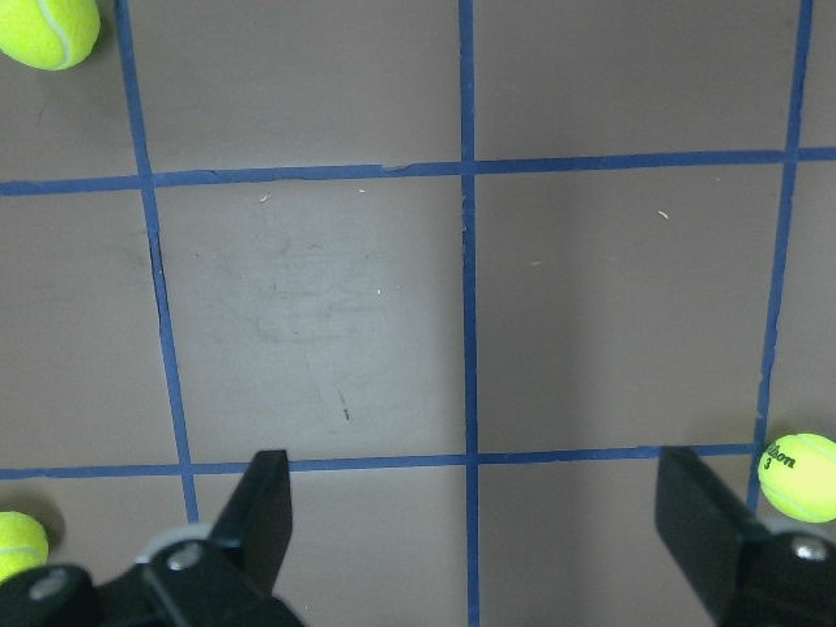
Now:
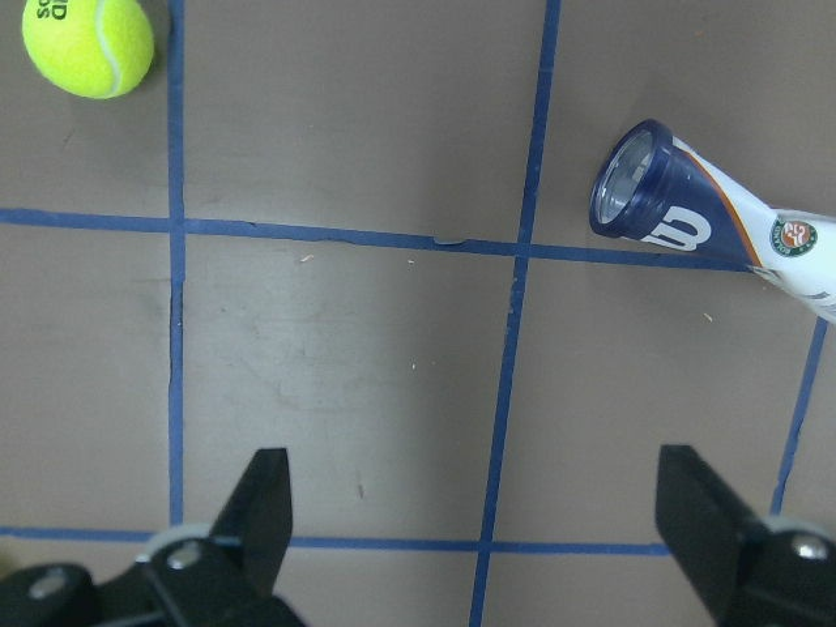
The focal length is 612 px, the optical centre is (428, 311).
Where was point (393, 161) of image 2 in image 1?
[332, 95]
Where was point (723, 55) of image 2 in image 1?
out of view
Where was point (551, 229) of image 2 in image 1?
[492, 144]
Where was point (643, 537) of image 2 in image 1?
[628, 441]
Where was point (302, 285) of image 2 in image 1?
[265, 224]
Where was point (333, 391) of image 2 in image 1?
[308, 321]
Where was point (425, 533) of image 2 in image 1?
[412, 451]
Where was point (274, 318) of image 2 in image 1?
[244, 257]
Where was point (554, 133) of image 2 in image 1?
[483, 49]
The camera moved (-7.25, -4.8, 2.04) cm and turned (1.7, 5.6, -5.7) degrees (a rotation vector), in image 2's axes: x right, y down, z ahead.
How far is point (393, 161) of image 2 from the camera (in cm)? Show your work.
In image 1: (332, 95)
Lens distortion: small
Corrected for the turn = (332, 95) rotated by (-1.7, -5.6, 5.7) degrees = (292, 100)
Disparity in x = 292 − 393 = -101 px
Pixels from centre = 292 − 428 = -136 px
Depth = (focal length × move right − pixels from centre × move ahead) ÷ disparity = (612 × (-7.25) − (-136) × 2.04) ÷ (-101) = (-4437 − (-277.44)) ÷ (-101) = -4159.56 ÷ (-101) = 41.2 cm
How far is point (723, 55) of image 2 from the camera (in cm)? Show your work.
In image 1: out of view, so can't triangulate
Estimated depth ≈ 41.5 cm
